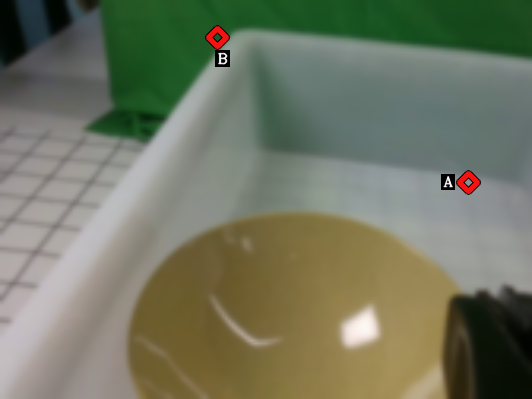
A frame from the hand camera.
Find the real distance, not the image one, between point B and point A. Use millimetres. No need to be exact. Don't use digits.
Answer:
Three hundred sixty-three millimetres
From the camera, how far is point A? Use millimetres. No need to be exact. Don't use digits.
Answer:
Six hundred twelve millimetres
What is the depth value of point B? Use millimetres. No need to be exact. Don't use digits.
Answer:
Six hundred thirty-two millimetres
